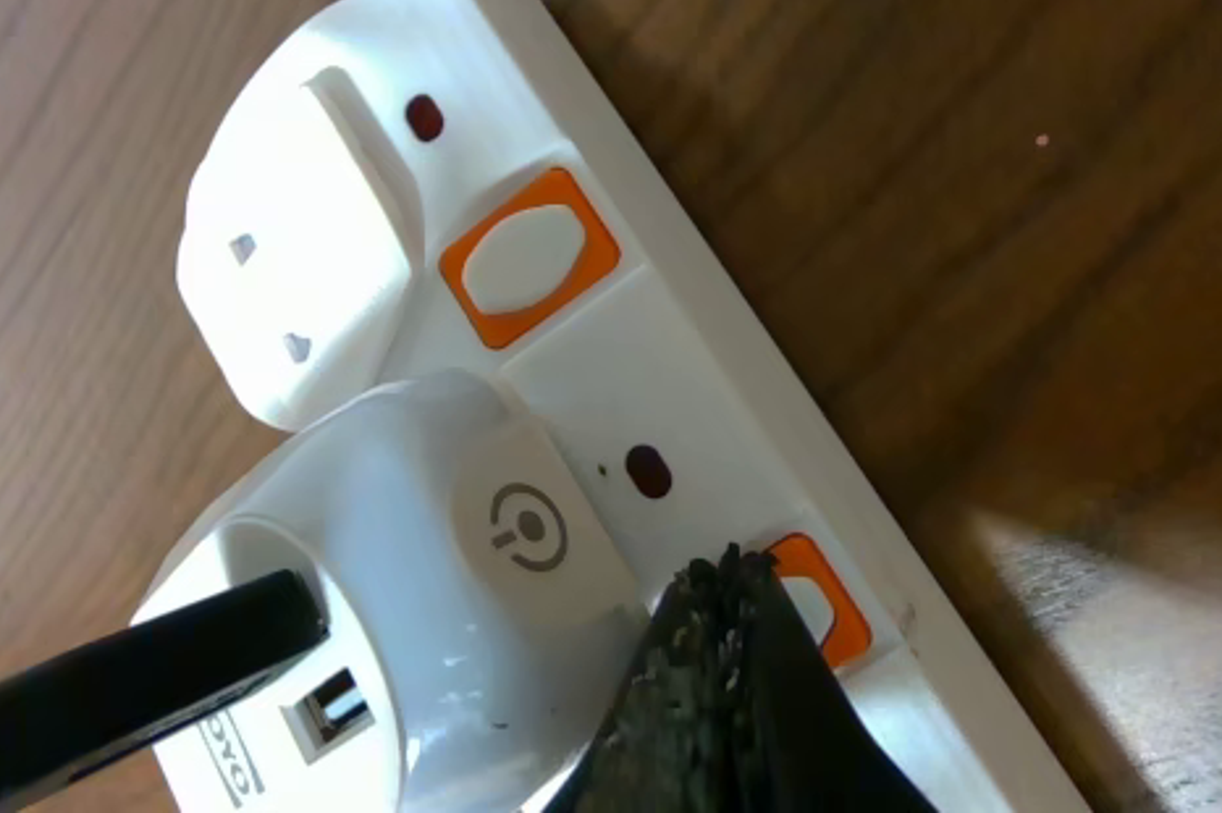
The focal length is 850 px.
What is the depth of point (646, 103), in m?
0.122
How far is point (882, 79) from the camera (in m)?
0.105
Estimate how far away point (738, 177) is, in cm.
11.7
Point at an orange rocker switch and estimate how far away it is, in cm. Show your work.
Location: (531, 258)
Opposite edges: (461, 307), (594, 209)
Size in the image = sqrt((594 - 461)**2 + (307 - 209)**2) = 165 px
Actual size ~ 2.2 cm
Depth = focal length * actual size / size in the image = 850 * 2.2 / 165 = 11.3 cm
